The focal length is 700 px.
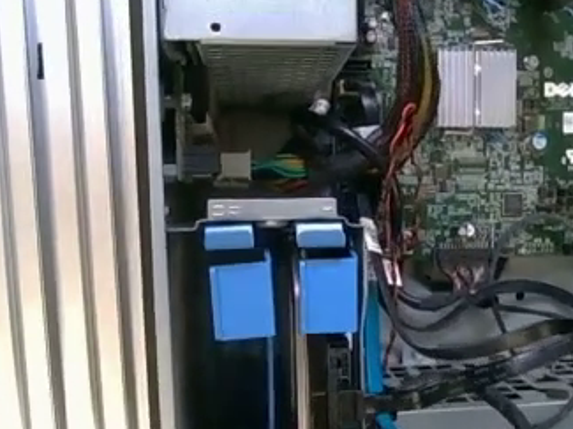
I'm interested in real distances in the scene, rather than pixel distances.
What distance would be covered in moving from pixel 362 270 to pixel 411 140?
0.092 m

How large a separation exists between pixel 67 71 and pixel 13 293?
0.399 ft

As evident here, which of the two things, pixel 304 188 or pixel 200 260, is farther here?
pixel 304 188

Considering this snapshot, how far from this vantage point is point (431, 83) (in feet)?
1.026

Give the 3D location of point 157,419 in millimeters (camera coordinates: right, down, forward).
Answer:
(-42, 67, 229)

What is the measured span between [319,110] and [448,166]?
0.077 metres

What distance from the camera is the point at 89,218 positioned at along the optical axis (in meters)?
0.388

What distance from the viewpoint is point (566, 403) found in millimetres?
307

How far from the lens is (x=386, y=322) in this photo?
15.38 inches

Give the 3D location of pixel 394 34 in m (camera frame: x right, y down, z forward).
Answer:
(0.057, -0.094, 0.376)

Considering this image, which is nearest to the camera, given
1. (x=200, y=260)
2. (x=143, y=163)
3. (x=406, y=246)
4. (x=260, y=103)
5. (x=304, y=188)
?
(x=143, y=163)

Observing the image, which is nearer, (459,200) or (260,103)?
(260,103)

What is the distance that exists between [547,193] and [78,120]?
0.260 metres

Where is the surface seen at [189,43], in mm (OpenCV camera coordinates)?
(-30, -54, 233)

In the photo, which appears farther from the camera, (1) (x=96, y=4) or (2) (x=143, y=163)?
(1) (x=96, y=4)

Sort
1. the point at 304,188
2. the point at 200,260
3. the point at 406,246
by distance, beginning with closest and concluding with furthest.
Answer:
the point at 200,260 → the point at 304,188 → the point at 406,246

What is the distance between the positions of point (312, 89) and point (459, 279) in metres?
0.137

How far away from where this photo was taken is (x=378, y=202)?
1.103ft

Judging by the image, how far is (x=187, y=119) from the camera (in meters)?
0.262

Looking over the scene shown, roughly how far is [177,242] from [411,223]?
0.169 meters

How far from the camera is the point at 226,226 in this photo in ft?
0.784

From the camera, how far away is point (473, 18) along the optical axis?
381 mm

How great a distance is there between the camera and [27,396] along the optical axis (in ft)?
1.261
